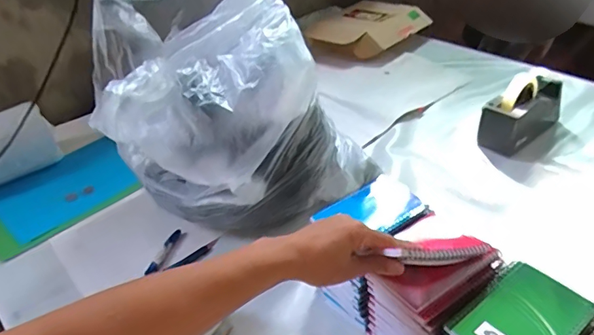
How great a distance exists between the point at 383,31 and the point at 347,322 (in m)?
0.907

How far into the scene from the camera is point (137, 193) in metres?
0.860

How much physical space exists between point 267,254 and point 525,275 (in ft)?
0.925

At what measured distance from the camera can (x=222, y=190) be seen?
0.625 meters

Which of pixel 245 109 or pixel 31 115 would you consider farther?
pixel 31 115

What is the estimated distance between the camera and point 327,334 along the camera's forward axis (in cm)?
60.5

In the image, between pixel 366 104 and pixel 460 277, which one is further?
pixel 366 104

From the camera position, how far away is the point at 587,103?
3.434 feet

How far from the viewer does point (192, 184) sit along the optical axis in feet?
2.142

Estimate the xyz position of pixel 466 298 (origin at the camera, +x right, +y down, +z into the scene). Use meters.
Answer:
(0.182, 0.140, 0.482)

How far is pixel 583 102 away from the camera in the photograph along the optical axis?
1.047 m

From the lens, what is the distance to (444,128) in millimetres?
983

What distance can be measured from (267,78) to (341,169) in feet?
0.809

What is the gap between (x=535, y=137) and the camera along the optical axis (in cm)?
91.8

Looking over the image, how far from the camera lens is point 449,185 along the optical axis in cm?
83.0

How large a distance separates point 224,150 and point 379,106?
0.548 m

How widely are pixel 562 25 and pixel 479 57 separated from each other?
1109mm

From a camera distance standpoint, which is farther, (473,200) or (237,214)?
(473,200)

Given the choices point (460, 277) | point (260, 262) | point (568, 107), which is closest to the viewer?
point (260, 262)

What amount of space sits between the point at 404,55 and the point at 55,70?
87.0 cm

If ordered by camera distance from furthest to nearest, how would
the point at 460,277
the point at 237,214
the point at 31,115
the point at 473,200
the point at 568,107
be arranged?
the point at 568,107 > the point at 31,115 > the point at 473,200 > the point at 237,214 > the point at 460,277

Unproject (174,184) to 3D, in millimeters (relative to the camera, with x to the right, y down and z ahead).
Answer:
(-176, 25, 663)

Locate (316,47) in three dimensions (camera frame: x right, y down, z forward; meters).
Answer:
(0.057, -0.353, 1.336)
